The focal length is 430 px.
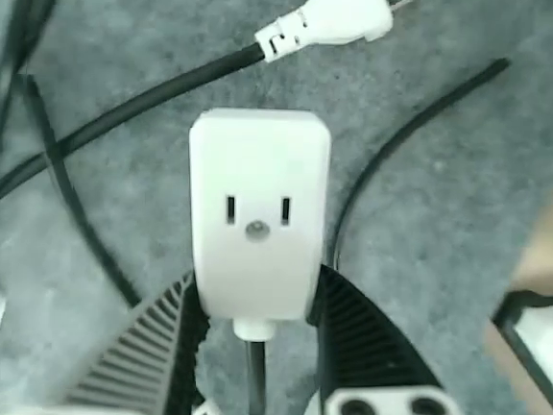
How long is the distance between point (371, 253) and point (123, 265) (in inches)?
3.63

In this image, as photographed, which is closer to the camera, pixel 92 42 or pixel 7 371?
pixel 92 42

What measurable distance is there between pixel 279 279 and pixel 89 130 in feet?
0.304

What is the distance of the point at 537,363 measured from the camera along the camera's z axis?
0.163 m

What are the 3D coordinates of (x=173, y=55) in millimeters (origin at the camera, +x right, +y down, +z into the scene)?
(-35, -52, 149)

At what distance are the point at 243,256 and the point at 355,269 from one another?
0.230ft

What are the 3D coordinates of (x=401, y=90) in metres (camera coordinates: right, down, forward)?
(0.043, -0.040, 0.150)

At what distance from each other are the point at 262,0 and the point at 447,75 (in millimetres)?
68

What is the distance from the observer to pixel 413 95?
15.1cm

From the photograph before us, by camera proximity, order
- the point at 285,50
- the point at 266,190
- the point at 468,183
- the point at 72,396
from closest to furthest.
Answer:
the point at 72,396, the point at 266,190, the point at 285,50, the point at 468,183

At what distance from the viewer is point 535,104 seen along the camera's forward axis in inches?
5.94

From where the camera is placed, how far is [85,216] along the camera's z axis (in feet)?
0.521

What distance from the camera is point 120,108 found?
15.2 centimetres

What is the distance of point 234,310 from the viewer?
11.0 cm

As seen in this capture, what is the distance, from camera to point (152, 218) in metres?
0.159

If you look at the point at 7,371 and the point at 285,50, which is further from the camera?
the point at 7,371

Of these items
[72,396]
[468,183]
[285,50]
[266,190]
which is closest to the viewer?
[72,396]

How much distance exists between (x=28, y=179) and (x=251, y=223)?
10.1 cm

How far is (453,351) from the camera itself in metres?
0.167

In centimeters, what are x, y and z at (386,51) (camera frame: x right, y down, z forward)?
(3.7, -5.3, 14.8)

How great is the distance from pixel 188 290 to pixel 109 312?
7.2 centimetres

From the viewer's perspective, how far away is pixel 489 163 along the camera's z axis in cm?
15.5
